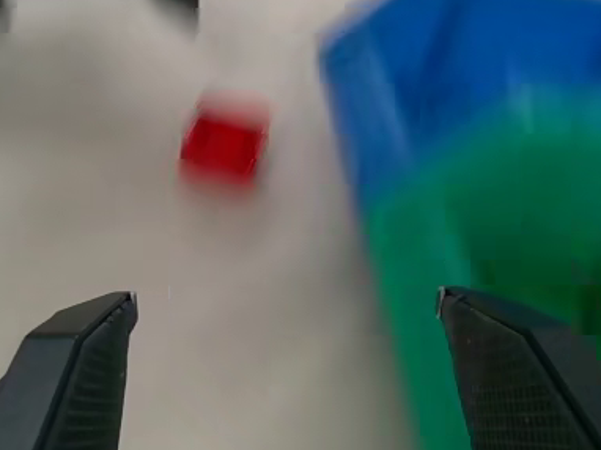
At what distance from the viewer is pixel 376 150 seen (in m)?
0.24

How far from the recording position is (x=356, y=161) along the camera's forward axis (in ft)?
0.84

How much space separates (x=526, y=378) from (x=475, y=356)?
15mm

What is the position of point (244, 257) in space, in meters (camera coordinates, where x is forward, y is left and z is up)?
(0.246, 0.022, -0.013)

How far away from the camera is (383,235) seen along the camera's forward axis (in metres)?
0.22

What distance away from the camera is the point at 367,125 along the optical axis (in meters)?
0.26

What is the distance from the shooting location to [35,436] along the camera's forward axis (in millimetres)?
59

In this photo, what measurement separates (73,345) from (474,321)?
0.06m

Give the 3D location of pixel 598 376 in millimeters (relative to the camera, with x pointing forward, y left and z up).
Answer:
(70, -33, -17)

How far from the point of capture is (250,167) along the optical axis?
0.867 ft

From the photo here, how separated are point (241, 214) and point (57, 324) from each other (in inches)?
7.31

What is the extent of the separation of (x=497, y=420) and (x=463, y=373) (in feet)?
0.04

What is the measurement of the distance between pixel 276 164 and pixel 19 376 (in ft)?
0.75

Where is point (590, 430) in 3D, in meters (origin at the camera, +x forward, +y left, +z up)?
(0.063, -0.029, -0.021)

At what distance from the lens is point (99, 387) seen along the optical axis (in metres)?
0.08

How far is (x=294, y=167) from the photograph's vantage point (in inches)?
11.42

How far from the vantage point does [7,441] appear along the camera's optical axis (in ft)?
0.19
